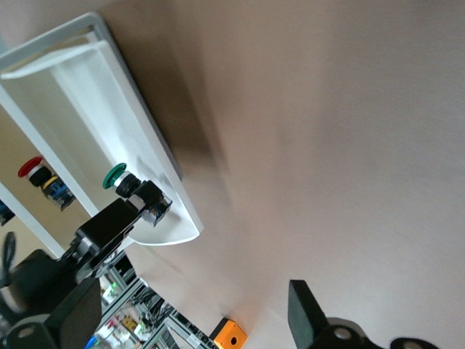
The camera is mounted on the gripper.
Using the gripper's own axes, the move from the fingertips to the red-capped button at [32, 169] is 24 cm to the left, 5 cm up and 27 cm forward.
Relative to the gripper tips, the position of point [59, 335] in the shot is lower.
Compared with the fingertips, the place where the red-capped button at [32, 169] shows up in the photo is higher.
